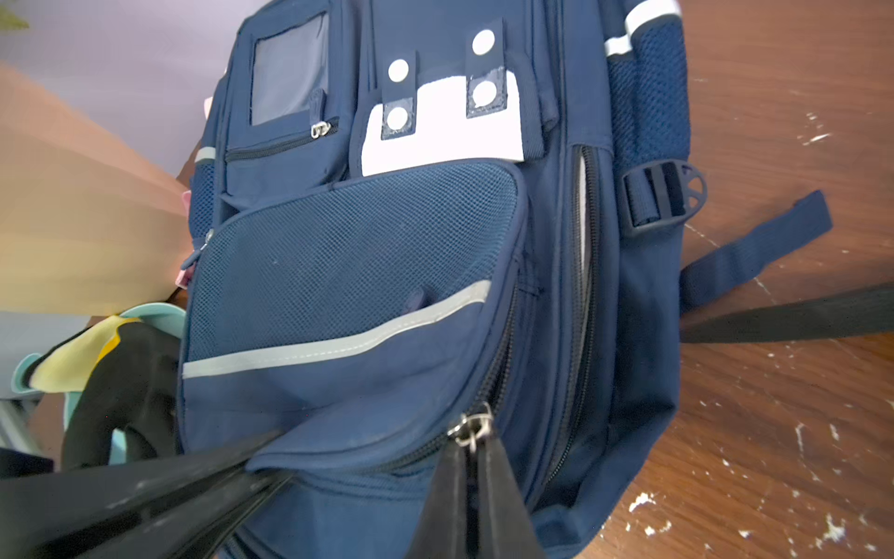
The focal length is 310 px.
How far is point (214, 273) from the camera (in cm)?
20.7
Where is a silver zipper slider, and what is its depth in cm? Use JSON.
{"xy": [473, 427], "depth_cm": 9.1}
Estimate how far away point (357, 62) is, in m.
0.239
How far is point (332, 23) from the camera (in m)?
0.249
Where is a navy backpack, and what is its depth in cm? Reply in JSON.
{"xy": [448, 189], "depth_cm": 14.4}
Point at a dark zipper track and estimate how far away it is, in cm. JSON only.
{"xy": [259, 152], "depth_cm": 26.6}
